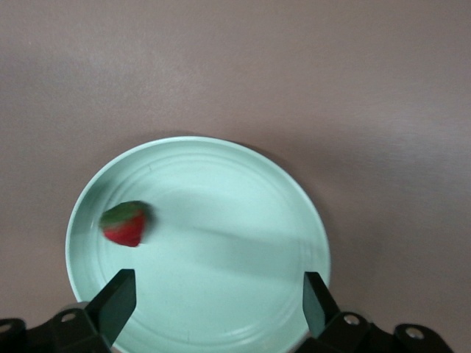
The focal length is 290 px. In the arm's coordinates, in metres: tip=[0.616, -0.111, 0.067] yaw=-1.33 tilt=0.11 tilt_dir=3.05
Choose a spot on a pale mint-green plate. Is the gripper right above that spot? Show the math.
Pale mint-green plate: pixel (229, 248)
Going straight down, the gripper lands at: (227, 240)
Gap right in the image ≈ 0.001 m
Gap up in the image ≈ -0.007 m
Image right, in the arm's axes = (cos(yaw), sin(yaw)) = (cos(-1.33), sin(-1.33)) = (0.238, -0.971)
Image up, in the arm's axes = (-sin(yaw), cos(yaw)) = (0.971, 0.238)
Move = gap right · image right + gap up · image up = 0.001 · (0.238, -0.971) + (-0.007) · (0.971, 0.238) = (-0.007, -0.003) m
Target = tip + move = (0.616, -0.111) + (-0.007, -0.003) = (0.609, -0.114) m
Distance to move = √((-0.007)² + (-0.003)²) = 0.008 m
Lined up (within 0.02 m)? 0.008 < 0.02, so yes
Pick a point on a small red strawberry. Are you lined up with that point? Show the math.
Small red strawberry: pixel (123, 222)
Going straight down, the gripper lands at: (227, 240)
Gap right in the image ≈ -0.075 m
Gap up in the image ≈ 0.023 m
Image right, in the arm's axes = (cos(yaw), sin(yaw)) = (cos(-1.33), sin(-1.33)) = (0.238, -0.971)
Image up, in the arm's axes = (-sin(yaw), cos(yaw)) = (0.971, 0.238)
Move = gap right · image right + gap up · image up = -0.075 · (0.238, -0.971) + 0.023 · (0.971, 0.238) = (0.004, 0.078) m
Target = tip + move = (0.616, -0.111) + (0.004, 0.078) = (0.620, -0.033) m
Distance to move = √(0.004² + 0.078²) = 0.078 m
Lined up (within 0.02 m)? 0.078 ≥ 0.02, so no
